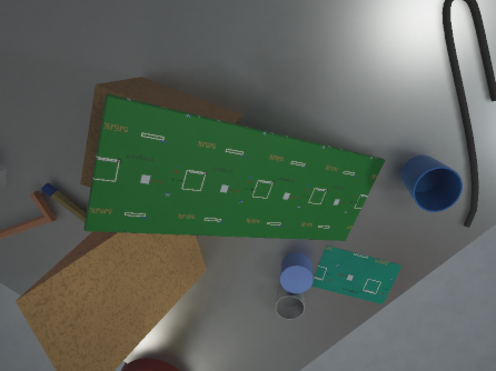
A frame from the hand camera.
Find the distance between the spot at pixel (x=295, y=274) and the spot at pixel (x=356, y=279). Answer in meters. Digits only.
0.075
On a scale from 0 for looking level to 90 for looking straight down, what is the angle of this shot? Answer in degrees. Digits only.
69
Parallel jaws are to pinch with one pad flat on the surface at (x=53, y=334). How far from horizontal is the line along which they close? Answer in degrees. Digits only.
19
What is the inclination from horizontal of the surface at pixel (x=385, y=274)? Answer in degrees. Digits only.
0
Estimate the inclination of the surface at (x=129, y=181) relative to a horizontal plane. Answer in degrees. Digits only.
31
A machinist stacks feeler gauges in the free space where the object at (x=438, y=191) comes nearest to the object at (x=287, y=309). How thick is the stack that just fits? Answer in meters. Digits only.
0.155
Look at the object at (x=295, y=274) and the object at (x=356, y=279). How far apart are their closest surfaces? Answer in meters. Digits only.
0.006
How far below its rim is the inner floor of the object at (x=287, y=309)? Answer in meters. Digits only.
0.020
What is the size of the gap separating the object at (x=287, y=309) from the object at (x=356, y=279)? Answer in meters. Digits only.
0.012
